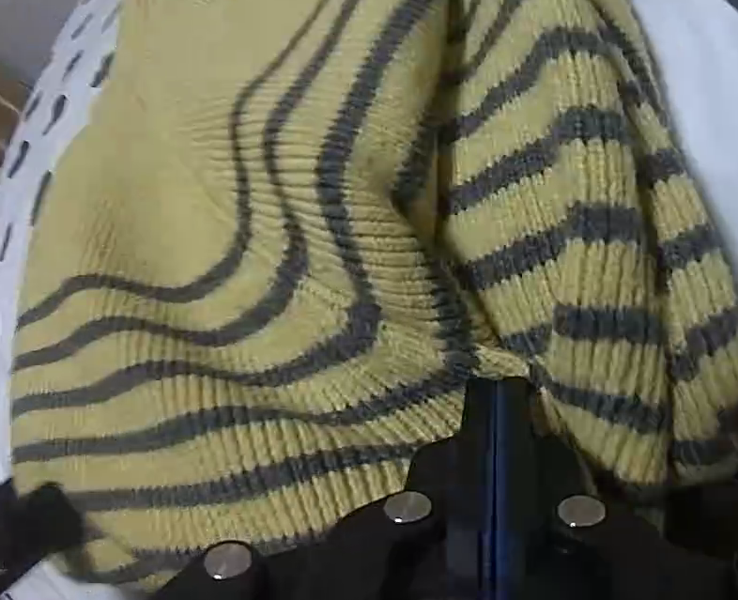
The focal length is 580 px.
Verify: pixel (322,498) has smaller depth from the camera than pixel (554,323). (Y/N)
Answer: N
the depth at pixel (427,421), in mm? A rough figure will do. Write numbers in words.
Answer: one hundred twenty-two millimetres
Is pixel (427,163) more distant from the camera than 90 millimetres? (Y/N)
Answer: Y
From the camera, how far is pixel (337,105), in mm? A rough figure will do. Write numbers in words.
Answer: one hundred forty-nine millimetres
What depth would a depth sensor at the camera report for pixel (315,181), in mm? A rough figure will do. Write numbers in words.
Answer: one hundred forty-four millimetres
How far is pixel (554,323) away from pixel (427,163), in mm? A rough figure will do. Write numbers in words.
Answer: fifty-five millimetres
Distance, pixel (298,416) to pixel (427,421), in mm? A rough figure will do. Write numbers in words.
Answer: thirty-five millimetres
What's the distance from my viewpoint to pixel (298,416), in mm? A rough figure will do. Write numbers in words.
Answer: one hundred forty millimetres
